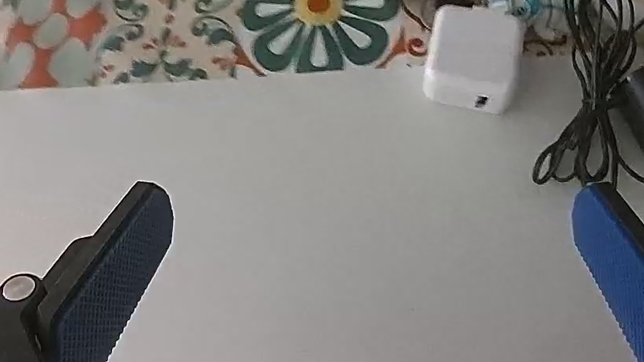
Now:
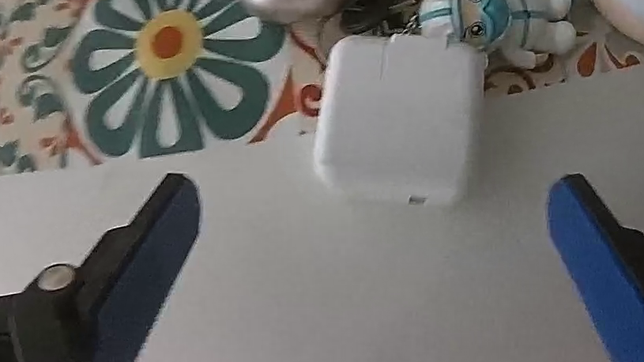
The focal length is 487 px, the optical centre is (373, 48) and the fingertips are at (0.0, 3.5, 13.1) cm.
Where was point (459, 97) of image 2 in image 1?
[511, 45]
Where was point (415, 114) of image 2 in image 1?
[486, 52]
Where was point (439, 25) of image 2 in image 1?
[499, 6]
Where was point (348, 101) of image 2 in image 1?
[446, 42]
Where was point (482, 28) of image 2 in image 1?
[524, 10]
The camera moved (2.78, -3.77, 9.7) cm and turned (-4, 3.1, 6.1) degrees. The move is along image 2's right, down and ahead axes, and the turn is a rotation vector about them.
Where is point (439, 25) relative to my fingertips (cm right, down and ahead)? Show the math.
Same point in image 1: (499, 6)
Lens distortion: small
With the camera's turn undone = (499, 6) rotated by (4, -3.1, -6.1) degrees = (465, -40)
Parallax in y = -40 − 25 = -65 px
Pixels from centre = -40 − 48 = -88 px
Depth = (focal length × move down − pixels from centre × move ahead) ÷ parallax = (487 × (-3.77) − (-88) × 9.7) ÷ (-65) = (-1835.99 − (-853.6)) ÷ (-65) = -982.39 ÷ (-65) = 15.1 cm
Right of the camera = (x − centre x) × depth ÷ focal length = (439 − 373) × 15.1 ÷ 487 = 2.0 cm
Down from the camera = (y − centre y) × depth ÷ focal length = (25 − 48) × 15.1 ÷ 487 = -0.7 cm
Offset = (right, down, depth) − fingertips = (2.0, -0.7, 15.1) − (0.0, 3.5, 13.1) = (2.0, -4.2, 2.0) cm
Would the fingertips close on that exact spot? no
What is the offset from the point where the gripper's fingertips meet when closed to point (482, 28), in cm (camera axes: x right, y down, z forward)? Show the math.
Same point in image 1: (524, 10)
Lens distortion: small
With the camera's turn undone = (524, 10) rotated by (4, -3.1, -6.1) degrees = (490, -38)
Parallax in y = -38 − 28 = -66 px
Pixels from centre = -38 − 48 = -86 px
Depth = (focal length × move down − pixels from centre × move ahead) ÷ parallax = (487 × (-3.77) − (-86) × 9.7) ÷ (-66) = (-1835.99 − (-834.2)) ÷ (-66) = -1001.79 ÷ (-66) = 15.2 cm
Right of the camera = (x − centre x) × depth ÷ focal length = (482 − 373) × 15.2 ÷ 487 = 3.4 cm
Down from the camera = (y − centre y) × depth ÷ focal length = (28 − 48) × 15.2 ÷ 487 = -0.6 cm
Offset = (right, down, depth) − fingertips = (3.4, -0.6, 15.2) − (0.0, 3.5, 13.1) = (3.4, -4.1, 2.1) cm
Would the fingertips close on that exact spot? no
